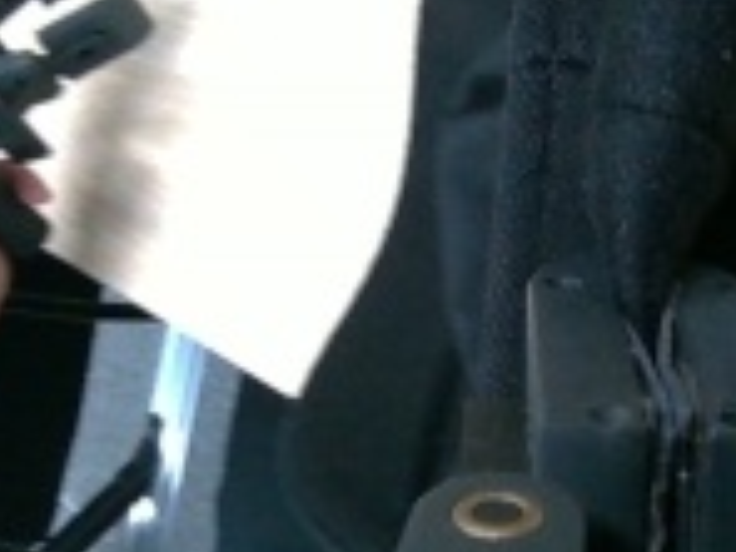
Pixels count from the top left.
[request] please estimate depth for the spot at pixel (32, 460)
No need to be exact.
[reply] The camera sees the spot at pixel (32, 460) at a depth of 1.57 m.
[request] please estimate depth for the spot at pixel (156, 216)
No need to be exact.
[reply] The camera sees the spot at pixel (156, 216) at a depth of 0.51 m.
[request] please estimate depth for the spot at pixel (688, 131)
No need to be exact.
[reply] The camera sees the spot at pixel (688, 131) at a depth of 0.10 m.
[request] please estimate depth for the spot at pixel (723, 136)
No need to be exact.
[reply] The camera sees the spot at pixel (723, 136) at a depth of 0.10 m.
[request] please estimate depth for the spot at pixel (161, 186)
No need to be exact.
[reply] The camera sees the spot at pixel (161, 186) at a depth of 0.51 m.
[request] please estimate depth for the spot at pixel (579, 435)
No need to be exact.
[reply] The camera sees the spot at pixel (579, 435) at a depth of 0.08 m.
